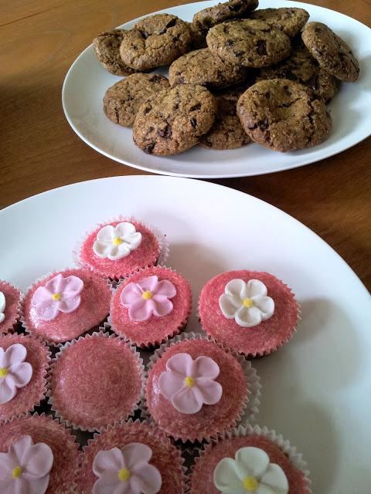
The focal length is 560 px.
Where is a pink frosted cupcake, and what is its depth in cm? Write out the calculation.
Location: (199, 387)
Edge pixels: (146, 384), (259, 392)
Size in pixels = sqrt((259 - 146)**2 + (392 - 384)**2) = 113 px
Physical size ~ 6.6 cm
Depth = focal length * physical size / size in pixels = 560 * 6.6 / 113 = 32.7 cm
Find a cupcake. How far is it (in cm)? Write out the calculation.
Location: (249, 464)
Edge pixels: (195, 465), (304, 465)
Size in pixels = 304 - 195 = 109 px
Physical size ~ 5.9 cm
Depth = focal length * physical size / size in pixels = 560 * 5.9 / 109 = 30.3 cm
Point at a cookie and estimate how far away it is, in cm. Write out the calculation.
Location: (284, 115)
Edge pixels: (237, 103), (330, 127)
Size in pixels = sqrt((330 - 237)**2 + (127 - 103)**2) = 96 px
Physical size ~ 7.6 cm
Depth = focal length * physical size / size in pixels = 560 * 7.6 / 96 = 44.3 cm
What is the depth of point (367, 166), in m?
0.450
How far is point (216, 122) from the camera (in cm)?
46.0
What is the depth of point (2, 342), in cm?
36.0
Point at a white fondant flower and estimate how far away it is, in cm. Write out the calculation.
Location: (246, 302)
Edge pixels: (221, 295), (273, 311)
Size in pixels = sqrt((273 - 221)**2 + (311 - 295)**2) = 54 px
Physical size ~ 3.5 cm
Depth = focal length * physical size / size in pixels = 560 * 3.5 / 54 = 36.3 cm
